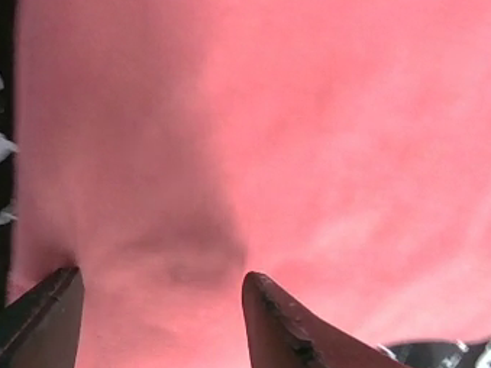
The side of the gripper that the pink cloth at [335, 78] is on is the right.
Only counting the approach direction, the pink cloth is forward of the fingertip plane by three centimetres.
